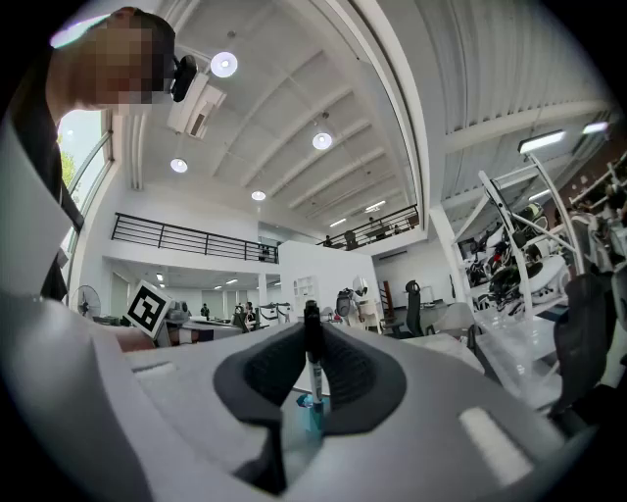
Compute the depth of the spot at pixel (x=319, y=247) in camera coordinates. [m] roughly 5.316 metres
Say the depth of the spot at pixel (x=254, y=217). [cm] roughly 651.6 centimetres
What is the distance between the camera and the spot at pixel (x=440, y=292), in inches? roughly 174.1 inches
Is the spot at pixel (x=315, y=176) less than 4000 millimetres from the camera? no
